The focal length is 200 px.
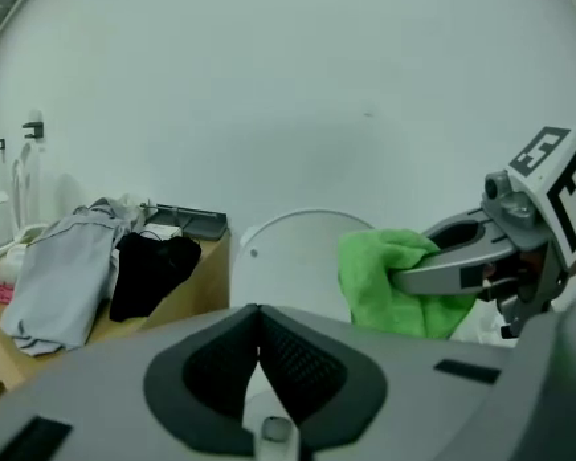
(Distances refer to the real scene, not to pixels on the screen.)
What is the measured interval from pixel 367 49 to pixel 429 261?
22.58 inches

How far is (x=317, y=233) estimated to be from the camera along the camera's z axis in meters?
0.373

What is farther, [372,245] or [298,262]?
[298,262]

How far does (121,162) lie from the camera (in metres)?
0.585

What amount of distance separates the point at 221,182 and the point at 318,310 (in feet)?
1.463

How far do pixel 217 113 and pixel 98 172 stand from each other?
0.641 meters

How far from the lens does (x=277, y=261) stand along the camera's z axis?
39.7 centimetres

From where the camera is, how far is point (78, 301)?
0.653ft

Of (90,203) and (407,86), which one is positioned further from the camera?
(90,203)

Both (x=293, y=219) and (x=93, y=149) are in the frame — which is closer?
(x=293, y=219)

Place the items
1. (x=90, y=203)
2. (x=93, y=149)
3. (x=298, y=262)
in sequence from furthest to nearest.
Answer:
(x=90, y=203)
(x=93, y=149)
(x=298, y=262)

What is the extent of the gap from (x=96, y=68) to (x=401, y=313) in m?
1.208

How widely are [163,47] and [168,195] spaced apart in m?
0.535

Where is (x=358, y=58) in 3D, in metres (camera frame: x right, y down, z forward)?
(0.208, -0.448, 0.419)

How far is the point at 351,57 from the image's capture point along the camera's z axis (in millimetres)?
420

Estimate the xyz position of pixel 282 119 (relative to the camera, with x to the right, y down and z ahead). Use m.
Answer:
(-0.007, -0.302, 0.498)

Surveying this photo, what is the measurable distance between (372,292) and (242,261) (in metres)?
0.289

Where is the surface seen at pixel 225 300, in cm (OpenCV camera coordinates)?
(-21.7, 25.5, 68.3)

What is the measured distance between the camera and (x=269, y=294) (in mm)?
420

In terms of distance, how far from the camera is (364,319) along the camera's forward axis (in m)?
0.165

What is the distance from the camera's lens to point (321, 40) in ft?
1.332

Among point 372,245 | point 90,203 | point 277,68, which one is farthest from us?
point 90,203

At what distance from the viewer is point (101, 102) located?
19.55 inches
